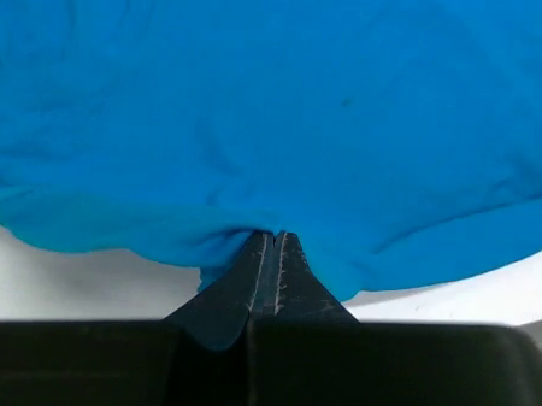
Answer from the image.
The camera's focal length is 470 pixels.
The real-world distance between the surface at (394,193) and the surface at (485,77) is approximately 150mm.
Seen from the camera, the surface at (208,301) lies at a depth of 90mm.
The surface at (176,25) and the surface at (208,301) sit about 254mm from each other.
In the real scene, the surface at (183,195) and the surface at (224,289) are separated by 208mm, point to point.
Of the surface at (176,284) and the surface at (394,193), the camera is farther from the surface at (394,193).
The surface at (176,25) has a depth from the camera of 302mm.
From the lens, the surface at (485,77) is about 412mm away.
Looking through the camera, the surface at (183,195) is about 299mm away.
